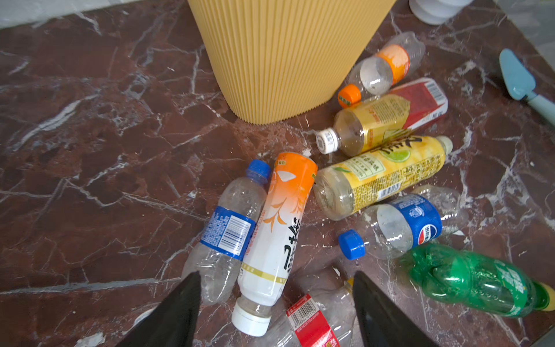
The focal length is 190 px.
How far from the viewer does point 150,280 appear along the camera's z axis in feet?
0.78

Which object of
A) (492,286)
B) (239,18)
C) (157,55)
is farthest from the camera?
(157,55)

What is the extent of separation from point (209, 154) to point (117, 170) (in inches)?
4.91

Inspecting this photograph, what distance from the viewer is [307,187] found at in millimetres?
237

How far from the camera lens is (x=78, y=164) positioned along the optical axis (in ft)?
0.88

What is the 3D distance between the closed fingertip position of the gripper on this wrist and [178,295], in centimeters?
4.2

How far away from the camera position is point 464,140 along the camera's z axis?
0.33 meters

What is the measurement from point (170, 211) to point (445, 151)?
0.38 m

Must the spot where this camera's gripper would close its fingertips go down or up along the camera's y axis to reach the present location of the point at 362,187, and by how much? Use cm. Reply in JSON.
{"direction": "up", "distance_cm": 3.5}

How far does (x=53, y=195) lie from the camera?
0.833 feet

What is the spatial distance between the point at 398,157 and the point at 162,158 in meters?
0.32

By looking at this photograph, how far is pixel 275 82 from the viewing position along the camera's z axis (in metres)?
0.22

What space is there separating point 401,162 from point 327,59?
14.7cm

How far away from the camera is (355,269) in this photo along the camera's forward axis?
0.863 ft

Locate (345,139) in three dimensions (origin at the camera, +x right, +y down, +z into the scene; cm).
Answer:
(9.4, -4.2, 26.3)

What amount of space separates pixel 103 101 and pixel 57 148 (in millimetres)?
85

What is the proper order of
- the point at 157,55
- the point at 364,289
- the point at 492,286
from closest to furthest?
the point at 364,289
the point at 492,286
the point at 157,55

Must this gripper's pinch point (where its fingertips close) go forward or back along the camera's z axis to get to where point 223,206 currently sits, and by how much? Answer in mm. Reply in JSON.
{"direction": "forward", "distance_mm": 126}

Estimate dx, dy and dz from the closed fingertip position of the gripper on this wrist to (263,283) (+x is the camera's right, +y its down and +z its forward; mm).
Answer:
(-12, 53, 100)

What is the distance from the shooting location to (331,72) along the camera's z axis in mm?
247

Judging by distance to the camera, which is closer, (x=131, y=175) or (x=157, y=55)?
(x=131, y=175)

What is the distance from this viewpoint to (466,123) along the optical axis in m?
0.34

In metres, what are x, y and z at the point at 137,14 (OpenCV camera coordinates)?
(-0.245, -0.262, 0.344)

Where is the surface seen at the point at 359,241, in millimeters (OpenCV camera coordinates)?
(97, 75, 228)

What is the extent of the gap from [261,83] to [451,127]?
1.132ft

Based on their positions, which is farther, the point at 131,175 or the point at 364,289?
the point at 131,175

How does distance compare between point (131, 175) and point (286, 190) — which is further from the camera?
point (131, 175)
